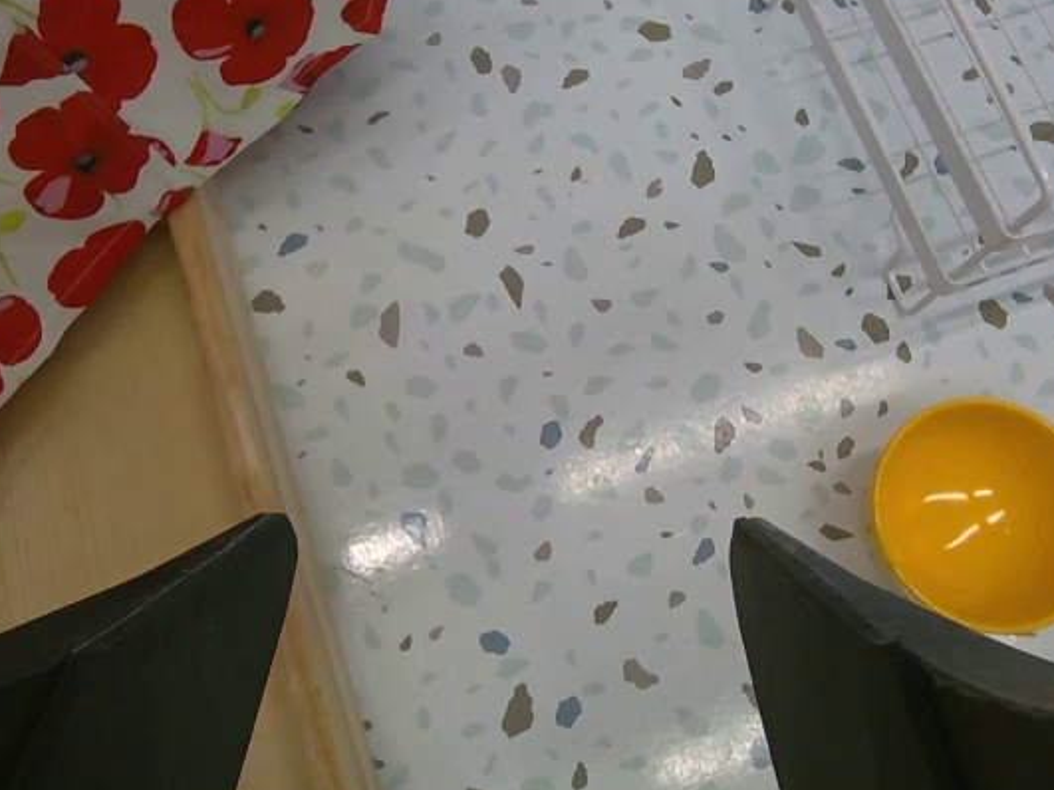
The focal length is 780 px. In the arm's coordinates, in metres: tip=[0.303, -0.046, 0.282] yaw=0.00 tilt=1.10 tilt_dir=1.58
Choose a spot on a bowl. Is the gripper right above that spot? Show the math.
Bowl: at (987, 503)
Going straight down, the gripper lands at: (541, 577)
Offset right in the image ≈ 0.234 m
Offset up in the image ≈ 0.037 m
Image right, in the arm's axes = (cos(yaw), sin(yaw)) = (cos(0.00), sin(0.00)) = (1.000, 0.000)
Image up, in the arm's axes = (-sin(yaw), cos(yaw)) = (0.000, 1.000)
Move = offset right × image right + offset up × image up = 0.234 × (1.000, 0.000) + 0.037 × (0.000, 1.000) = (0.234, 0.037) m
Target = tip + move = (0.303, -0.046) + (0.234, 0.037) = (0.537, -0.009) m
Distance to move = √(0.234² + 0.037²) = 0.237 m
Lined up (within 0.02 m)? 0.237 ≥ 0.02, so no
